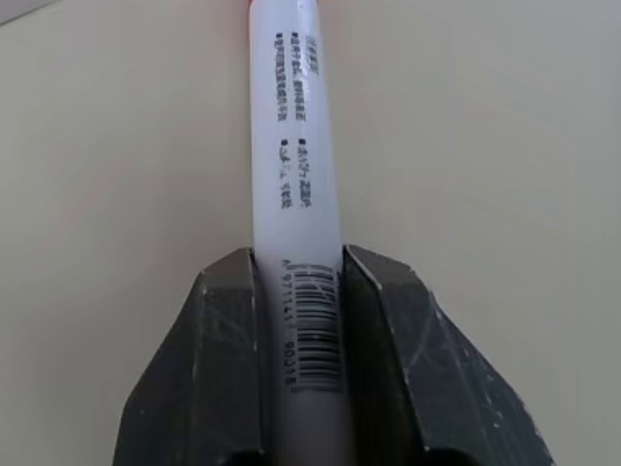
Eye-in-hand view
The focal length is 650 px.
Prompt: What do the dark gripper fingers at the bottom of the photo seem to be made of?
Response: They seem to be made of dark plastic or rubber.

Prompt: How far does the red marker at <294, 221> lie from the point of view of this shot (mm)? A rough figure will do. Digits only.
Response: 97

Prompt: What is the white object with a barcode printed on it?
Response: A marker pen

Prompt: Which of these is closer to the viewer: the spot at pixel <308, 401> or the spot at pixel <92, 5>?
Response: spot at pixel <308, 401>

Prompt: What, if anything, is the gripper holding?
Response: The gripper is holding a white marker between its fingers.

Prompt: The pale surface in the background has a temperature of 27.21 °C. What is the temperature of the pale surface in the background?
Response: 27.21 °C

